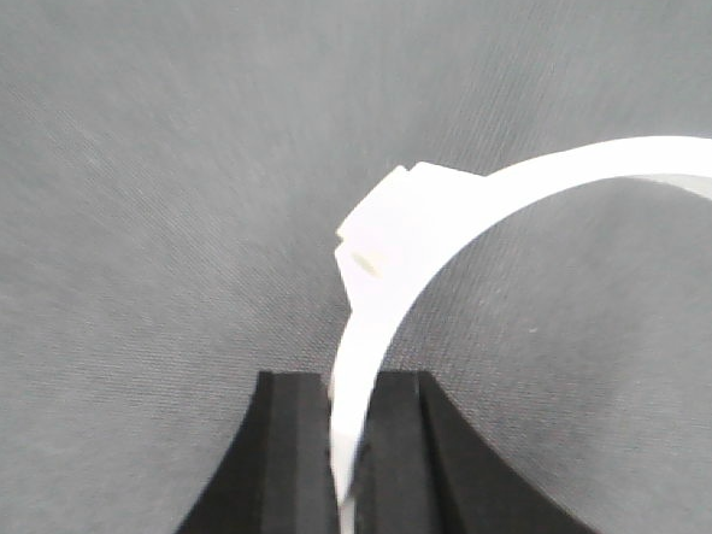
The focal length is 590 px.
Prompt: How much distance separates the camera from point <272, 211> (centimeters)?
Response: Roughly 28.1 cm from the viewpoint.

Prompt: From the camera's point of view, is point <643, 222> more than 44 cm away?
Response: No

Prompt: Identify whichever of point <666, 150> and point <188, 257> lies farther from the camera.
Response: Point <188, 257> is more distant.

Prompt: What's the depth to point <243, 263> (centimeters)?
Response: About 27.5 cm.

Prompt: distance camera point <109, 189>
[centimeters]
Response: Estimated at 28.6 cm.

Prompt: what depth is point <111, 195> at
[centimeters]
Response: It's about 28.5 cm away.

